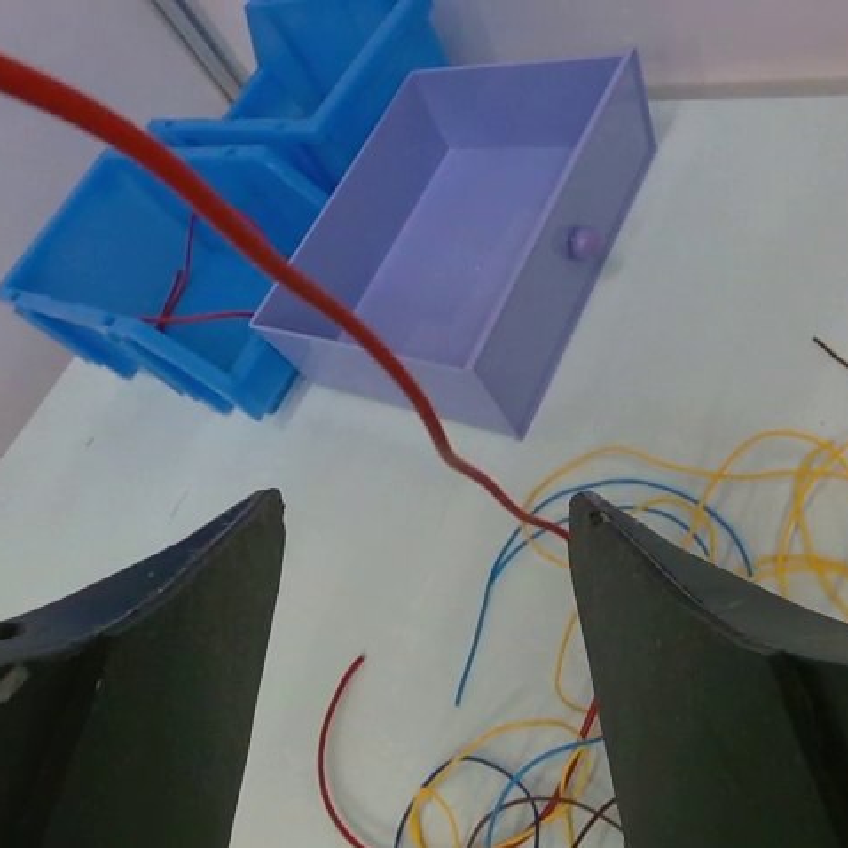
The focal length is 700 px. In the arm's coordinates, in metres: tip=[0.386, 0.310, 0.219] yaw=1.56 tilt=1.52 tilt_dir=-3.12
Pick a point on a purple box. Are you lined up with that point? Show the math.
Purple box: pixel (465, 231)
Where the gripper would land if it went straight down: (630, 713)
Error right in the image ≈ -0.055 m
Error up in the image ≈ 0.318 m
Image right, in the arm's axes = (cos(yaw), sin(yaw)) = (cos(1.56), sin(1.56)) = (0.011, 1.000)
Image up, in the arm's axes = (-sin(yaw), cos(yaw)) = (-1.000, 0.011)
Move = error right × image right + error up × image up = -0.055 × (0.011, 1.000) + 0.318 × (-1.000, 0.011) = (-0.319, -0.052) m
Target = tip + move = (0.386, 0.310) + (-0.319, -0.052) = (0.067, 0.258) m
Distance to move = √((-0.319)² + (-0.052)²) = 0.323 m
Lined up (within 0.02 m)? 0.323 ≥ 0.02, so no
